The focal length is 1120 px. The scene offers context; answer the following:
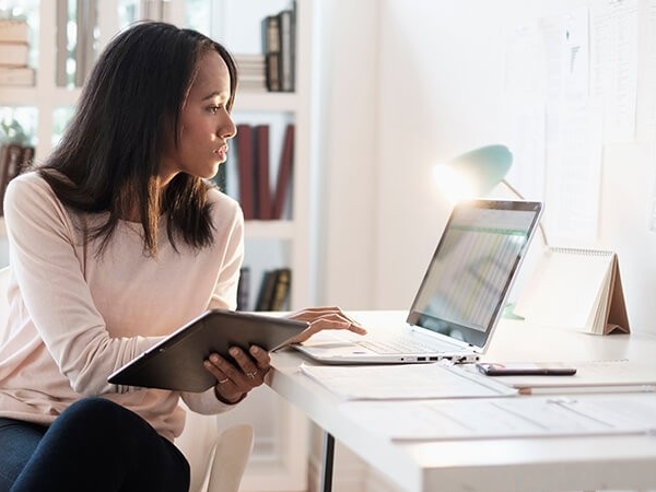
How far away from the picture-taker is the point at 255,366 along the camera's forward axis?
5.04ft

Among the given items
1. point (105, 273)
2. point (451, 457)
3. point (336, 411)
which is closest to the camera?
point (451, 457)

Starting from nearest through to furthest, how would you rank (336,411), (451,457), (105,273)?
(451,457) → (336,411) → (105,273)

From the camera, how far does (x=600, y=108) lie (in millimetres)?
2052

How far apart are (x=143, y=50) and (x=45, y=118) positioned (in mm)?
1251

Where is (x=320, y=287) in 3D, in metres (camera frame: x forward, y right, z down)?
(3.44, -0.02, 0.13)

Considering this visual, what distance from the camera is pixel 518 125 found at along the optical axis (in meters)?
2.40

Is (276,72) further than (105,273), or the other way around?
(276,72)

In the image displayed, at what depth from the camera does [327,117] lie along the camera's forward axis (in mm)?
3380

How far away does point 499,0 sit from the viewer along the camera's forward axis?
2524 millimetres

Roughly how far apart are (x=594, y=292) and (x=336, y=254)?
1.55m

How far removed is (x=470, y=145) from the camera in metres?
2.68

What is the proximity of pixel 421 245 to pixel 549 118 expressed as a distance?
0.78 metres

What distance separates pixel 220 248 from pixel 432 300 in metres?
0.39

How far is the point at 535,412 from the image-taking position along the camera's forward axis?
3.89 feet

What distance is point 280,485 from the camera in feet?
10.8

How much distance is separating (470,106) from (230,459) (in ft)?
4.19

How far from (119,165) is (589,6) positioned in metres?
0.93

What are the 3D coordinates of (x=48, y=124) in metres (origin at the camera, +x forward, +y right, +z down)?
(3.06, -0.77, -0.34)

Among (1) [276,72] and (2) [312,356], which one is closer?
(2) [312,356]

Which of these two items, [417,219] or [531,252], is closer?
[531,252]

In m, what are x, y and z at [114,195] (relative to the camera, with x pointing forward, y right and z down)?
(1.88, -0.36, -0.09)

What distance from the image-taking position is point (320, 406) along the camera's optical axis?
125 cm
